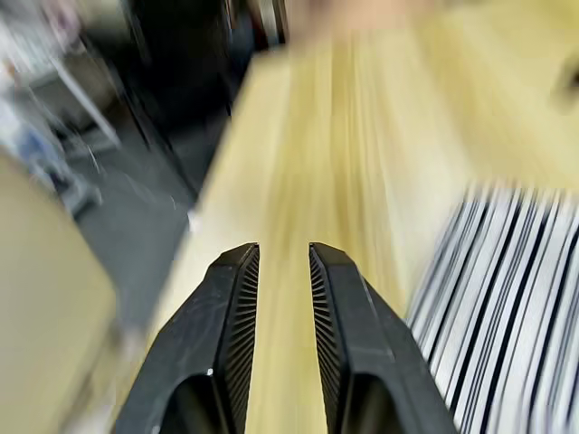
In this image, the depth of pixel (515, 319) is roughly 19 cm.
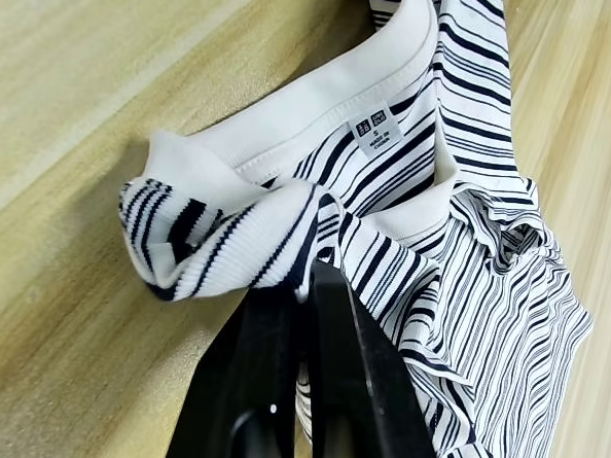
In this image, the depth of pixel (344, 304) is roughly 6 cm.
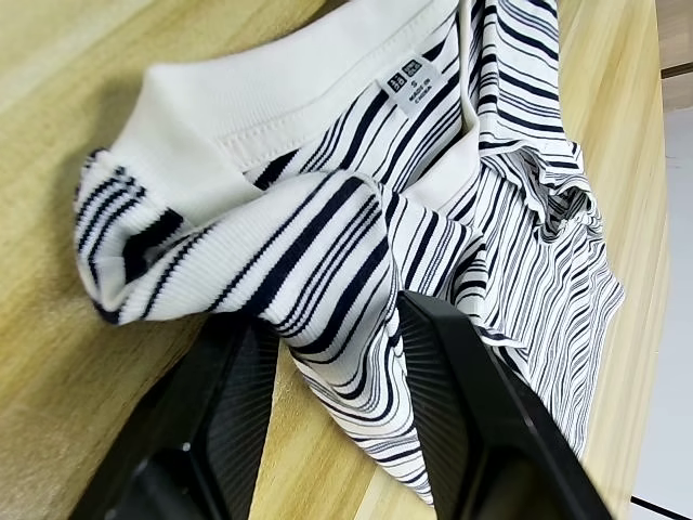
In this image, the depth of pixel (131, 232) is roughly 6 cm.
